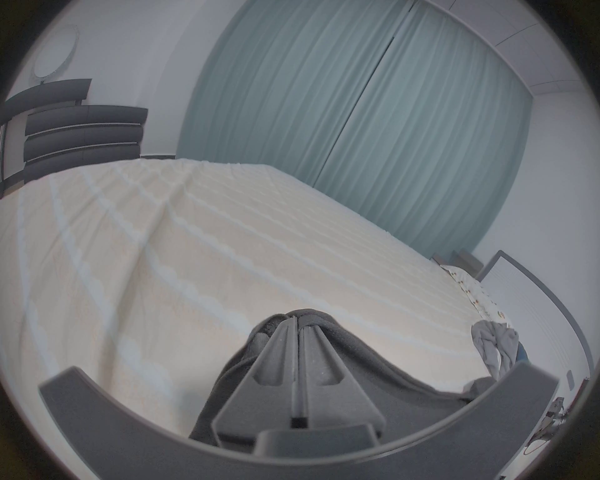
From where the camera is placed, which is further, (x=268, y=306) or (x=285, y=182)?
(x=285, y=182)

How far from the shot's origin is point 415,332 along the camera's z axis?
0.22 metres

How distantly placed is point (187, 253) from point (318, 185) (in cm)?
122.5

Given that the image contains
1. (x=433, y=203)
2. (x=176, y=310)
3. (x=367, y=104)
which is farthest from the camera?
(x=433, y=203)

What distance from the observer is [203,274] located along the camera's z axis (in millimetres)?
152

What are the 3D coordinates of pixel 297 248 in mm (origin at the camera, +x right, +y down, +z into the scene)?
(-3, 16, 286)

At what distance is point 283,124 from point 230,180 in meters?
1.04

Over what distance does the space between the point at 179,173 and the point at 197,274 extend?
31.4cm

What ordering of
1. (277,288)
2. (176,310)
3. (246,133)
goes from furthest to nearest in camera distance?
(246,133), (277,288), (176,310)

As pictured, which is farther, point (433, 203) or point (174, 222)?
point (433, 203)

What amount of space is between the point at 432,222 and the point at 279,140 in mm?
1468

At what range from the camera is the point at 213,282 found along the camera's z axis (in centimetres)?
15.2

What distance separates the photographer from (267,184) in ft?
1.91

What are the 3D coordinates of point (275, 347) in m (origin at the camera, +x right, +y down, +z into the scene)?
(-0.011, 0.049, 0.064)

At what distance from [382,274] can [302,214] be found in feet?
0.88

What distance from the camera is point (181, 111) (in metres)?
1.19

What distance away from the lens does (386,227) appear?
125.6 centimetres

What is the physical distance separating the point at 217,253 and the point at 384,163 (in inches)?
51.78

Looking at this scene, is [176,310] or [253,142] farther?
[253,142]

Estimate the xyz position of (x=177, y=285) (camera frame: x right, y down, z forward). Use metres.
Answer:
(-0.114, 0.043, 0.126)

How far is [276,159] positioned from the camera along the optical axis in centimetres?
126.4

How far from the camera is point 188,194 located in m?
0.27

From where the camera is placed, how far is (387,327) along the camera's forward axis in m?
0.21
